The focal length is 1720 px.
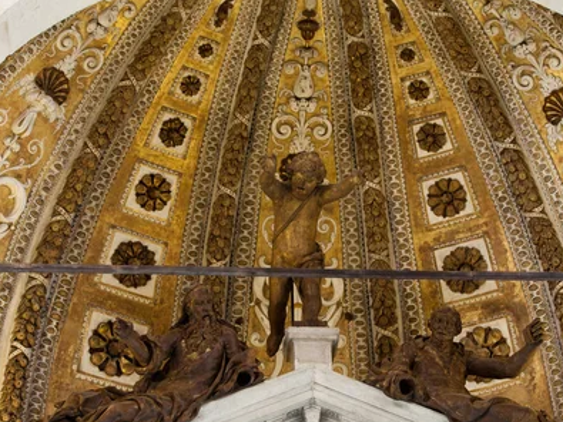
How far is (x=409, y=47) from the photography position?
13.6 metres

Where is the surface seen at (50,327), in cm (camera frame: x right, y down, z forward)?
(-169, 85, 1266)

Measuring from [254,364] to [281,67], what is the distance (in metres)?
3.49

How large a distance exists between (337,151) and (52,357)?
2.84 m

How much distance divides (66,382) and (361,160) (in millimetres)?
2925

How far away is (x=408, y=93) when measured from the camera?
13.6 meters

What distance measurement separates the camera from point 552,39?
503 inches

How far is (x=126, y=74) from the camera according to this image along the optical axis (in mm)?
13167

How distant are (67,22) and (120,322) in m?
2.72

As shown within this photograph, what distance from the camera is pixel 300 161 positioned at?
466 inches

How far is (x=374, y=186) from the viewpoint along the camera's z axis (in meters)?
13.5

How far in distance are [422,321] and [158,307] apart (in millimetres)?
2011

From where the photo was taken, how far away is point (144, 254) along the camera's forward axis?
13164 millimetres

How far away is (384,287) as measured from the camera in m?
13.2

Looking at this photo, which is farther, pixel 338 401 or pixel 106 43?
pixel 106 43

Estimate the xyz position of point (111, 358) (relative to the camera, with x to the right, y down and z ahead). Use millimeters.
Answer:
(-1259, 1096, 12799)

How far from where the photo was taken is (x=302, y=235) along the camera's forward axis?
38.9ft

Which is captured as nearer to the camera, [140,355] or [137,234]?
[140,355]

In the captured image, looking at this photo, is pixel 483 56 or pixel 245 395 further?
pixel 483 56

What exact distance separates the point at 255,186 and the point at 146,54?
134 centimetres

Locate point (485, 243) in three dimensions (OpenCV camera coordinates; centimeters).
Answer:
(157, 25, 1322)
